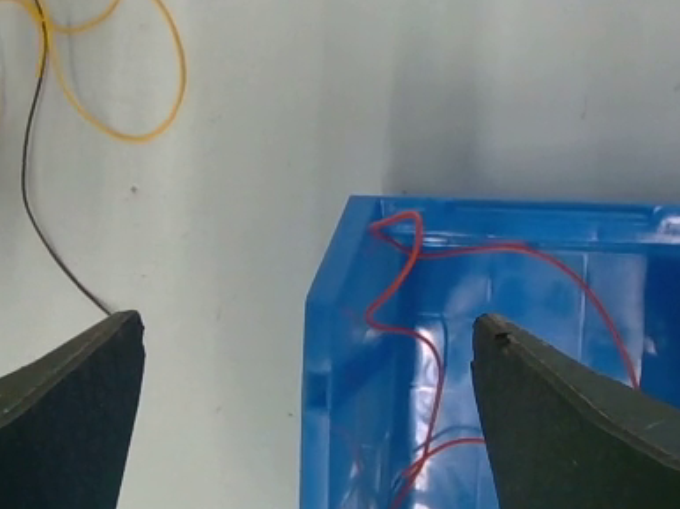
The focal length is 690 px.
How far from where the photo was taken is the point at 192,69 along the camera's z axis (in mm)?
354

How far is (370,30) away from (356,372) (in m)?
0.17

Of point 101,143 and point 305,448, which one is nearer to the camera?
point 305,448

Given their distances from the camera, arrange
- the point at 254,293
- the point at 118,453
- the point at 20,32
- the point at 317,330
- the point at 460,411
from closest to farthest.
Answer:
the point at 118,453 < the point at 317,330 < the point at 460,411 < the point at 254,293 < the point at 20,32

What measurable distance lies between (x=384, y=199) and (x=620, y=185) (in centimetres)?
11.0

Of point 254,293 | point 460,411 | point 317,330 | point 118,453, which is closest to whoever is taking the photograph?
point 118,453

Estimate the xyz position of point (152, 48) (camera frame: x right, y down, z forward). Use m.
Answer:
(-0.099, -0.109, 0.359)

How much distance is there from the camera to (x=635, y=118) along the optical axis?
30.3 centimetres

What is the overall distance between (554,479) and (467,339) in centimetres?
22.2

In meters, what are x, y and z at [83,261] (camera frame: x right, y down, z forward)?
(-0.142, 0.004, 0.376)

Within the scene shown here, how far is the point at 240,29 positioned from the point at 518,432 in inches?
11.10

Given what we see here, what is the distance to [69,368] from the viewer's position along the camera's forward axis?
10.7 centimetres

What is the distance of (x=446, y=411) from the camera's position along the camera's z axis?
1.072ft

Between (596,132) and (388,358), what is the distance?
136 millimetres

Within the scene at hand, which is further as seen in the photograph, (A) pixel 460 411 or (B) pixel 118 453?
(A) pixel 460 411

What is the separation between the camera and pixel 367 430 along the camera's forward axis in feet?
0.92

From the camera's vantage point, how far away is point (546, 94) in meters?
0.31

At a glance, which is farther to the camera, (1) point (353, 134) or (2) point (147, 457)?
(2) point (147, 457)

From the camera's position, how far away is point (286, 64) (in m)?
0.34

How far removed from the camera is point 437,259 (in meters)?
0.32

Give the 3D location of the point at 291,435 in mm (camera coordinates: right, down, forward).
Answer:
(-25, 92, 350)

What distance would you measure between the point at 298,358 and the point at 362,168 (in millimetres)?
100

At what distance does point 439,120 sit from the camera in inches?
12.76
